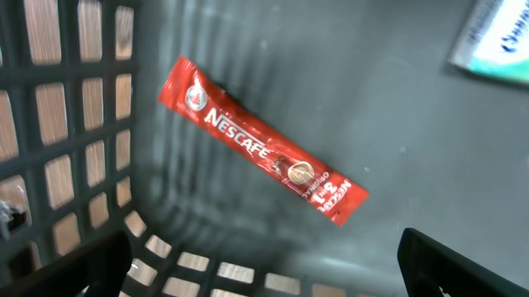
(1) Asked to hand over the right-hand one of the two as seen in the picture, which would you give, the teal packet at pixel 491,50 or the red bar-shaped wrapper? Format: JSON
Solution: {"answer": "the teal packet"}
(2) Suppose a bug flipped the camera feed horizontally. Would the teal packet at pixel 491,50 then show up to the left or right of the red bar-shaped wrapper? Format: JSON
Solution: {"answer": "left"}
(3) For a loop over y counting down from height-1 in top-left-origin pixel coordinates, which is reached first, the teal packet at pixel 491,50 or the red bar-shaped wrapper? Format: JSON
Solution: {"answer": "the red bar-shaped wrapper"}
